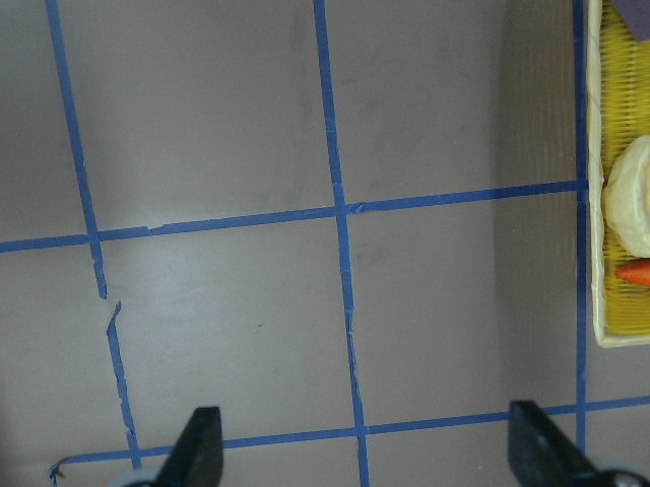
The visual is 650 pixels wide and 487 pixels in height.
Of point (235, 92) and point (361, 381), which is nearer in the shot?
point (235, 92)

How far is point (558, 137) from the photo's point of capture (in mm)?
454

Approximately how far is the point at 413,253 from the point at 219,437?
35.2 centimetres

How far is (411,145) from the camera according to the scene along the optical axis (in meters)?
0.454

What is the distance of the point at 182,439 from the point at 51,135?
0.424 m

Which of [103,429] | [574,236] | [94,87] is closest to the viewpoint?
[94,87]

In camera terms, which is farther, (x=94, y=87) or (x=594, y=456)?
(x=594, y=456)

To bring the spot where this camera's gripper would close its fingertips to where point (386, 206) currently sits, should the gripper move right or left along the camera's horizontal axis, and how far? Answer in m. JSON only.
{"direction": "right", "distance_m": 0.046}

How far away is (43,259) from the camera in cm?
47.1

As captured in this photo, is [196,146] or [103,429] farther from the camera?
[103,429]

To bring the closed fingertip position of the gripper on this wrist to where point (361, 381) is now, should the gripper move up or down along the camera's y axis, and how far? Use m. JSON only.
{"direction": "down", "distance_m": 0.088}

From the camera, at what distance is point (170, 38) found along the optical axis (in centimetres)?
43.4

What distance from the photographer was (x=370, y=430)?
1.660ft

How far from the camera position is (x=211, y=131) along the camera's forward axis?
0.450 metres

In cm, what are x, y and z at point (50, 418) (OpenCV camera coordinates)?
(-29.8, 18.9, 50.6)

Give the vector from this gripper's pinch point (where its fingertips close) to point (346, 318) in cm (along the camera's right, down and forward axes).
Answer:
(0.8, 1.9, 32.4)

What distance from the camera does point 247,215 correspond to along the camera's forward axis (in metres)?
0.464

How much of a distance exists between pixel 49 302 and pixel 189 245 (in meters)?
0.158

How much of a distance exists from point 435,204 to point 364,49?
0.529ft

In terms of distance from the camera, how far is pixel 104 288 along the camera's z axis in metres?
0.477

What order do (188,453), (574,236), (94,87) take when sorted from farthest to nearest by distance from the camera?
(574,236)
(94,87)
(188,453)

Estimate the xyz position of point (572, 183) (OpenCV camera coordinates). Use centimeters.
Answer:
(24.0, -5.9, 46.1)

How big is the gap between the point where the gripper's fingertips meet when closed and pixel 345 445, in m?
0.384

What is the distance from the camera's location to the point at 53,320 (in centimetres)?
48.4

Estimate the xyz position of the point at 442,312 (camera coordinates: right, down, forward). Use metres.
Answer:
(0.118, 0.071, 0.484)

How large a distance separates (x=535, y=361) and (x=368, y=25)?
0.376 metres

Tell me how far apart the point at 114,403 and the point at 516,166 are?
0.479m
